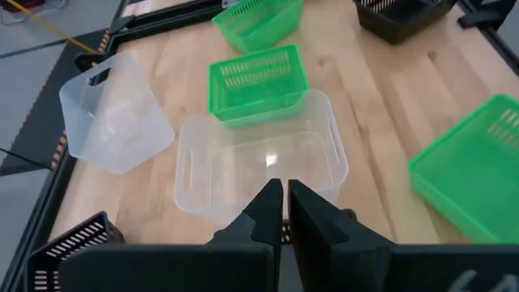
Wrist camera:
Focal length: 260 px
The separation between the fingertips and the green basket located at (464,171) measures 319 millimetres.
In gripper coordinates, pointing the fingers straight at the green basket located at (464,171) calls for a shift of 239 millimetres to the right and 81 millimetres down.
